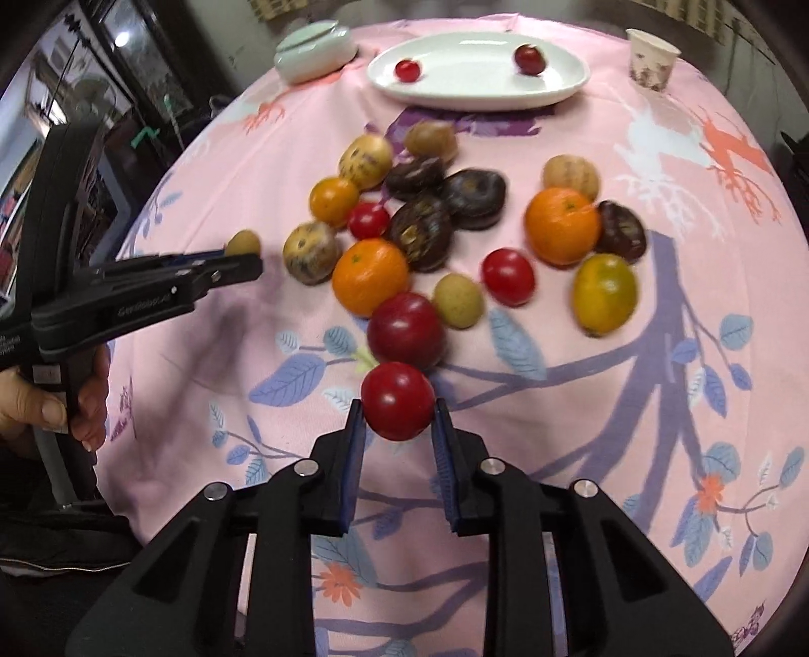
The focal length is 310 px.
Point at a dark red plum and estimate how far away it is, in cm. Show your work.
Pixel: (406, 331)
Opposite edges: (369, 321), (445, 337)
Size in the image = √((445 - 369)² + (337 - 321)²) = 78 px
Physical size ≈ 3.8 cm
Distance = focal length · physical size / size in the image = 310 · 3.8 / 78 = 15.1 cm
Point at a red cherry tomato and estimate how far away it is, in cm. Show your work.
Pixel: (398, 401)
Opposite edges: (389, 362), (408, 440)
Size in the image = √((408 - 389)² + (440 - 362)²) = 80 px
Physical size ≈ 3.1 cm
Distance = focal length · physical size / size in the image = 310 · 3.1 / 80 = 12.0 cm
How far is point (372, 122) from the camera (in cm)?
25.7
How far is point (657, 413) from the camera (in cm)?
12.6
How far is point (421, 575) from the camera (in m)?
0.123
